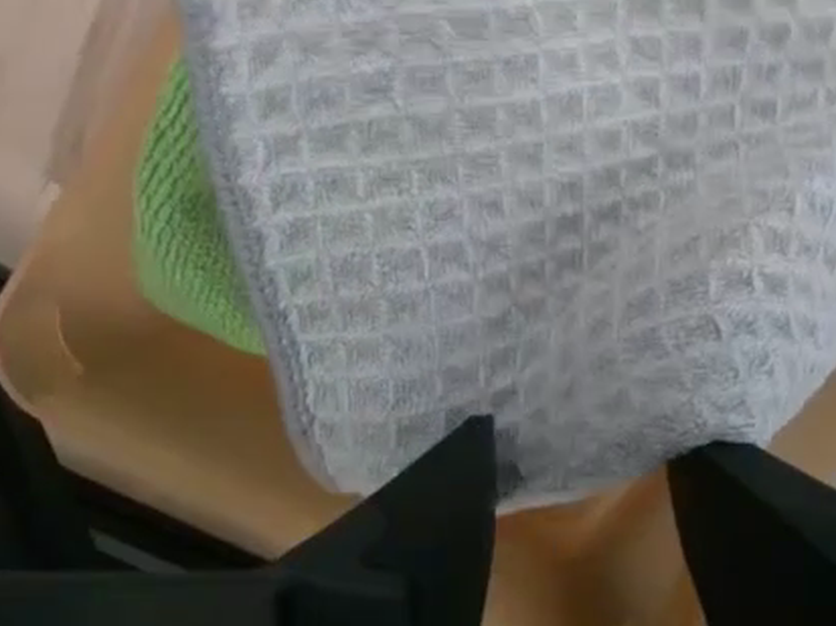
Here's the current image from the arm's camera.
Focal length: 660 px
Best lateral move for the gripper to line up with the orange tray at [130, 462]: left.
the on-screen vertical direction for getting the green towel at [197, 242] to the orange tray at [130, 462] is down
Compared with the jaws, the green towel at [197, 242] is further to the left in the image.
